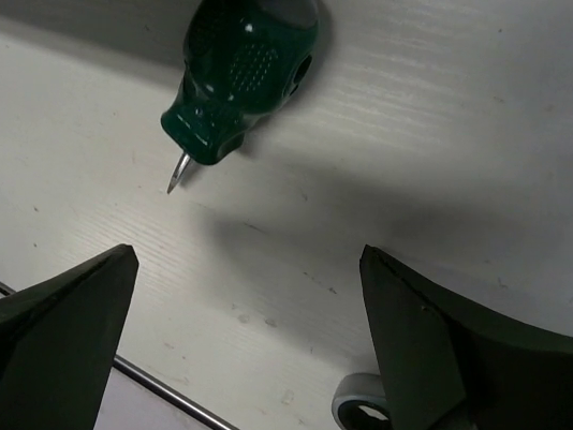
farther of the spot at pixel (400, 36) and the spot at pixel (192, 290): the spot at pixel (192, 290)
more distant: the spot at pixel (421, 216) or the spot at pixel (147, 426): the spot at pixel (147, 426)
camera-to-spot at pixel (58, 179) distance: 21.7 cm
the spot at pixel (371, 32) camera range: 11.8 cm
Euclidean distance the spot at pixel (421, 216) to the spot at pixel (192, 290): 12.3 cm
the spot at pixel (90, 63) distance to camera: 16.8 cm
distance the spot at pixel (147, 426) to the spot at pixel (400, 36): 31.9 cm
